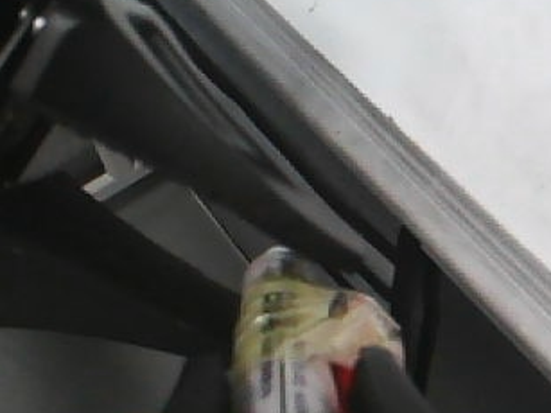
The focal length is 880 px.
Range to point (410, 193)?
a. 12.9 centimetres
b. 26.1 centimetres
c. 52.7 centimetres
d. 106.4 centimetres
b.
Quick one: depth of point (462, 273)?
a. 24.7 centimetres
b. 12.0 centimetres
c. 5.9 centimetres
a.
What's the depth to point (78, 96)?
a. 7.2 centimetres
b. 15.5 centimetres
b.
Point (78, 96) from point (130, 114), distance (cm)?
1.0 centimetres
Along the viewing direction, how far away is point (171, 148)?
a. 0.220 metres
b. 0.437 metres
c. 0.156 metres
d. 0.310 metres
c.
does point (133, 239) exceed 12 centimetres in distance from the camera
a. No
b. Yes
b.
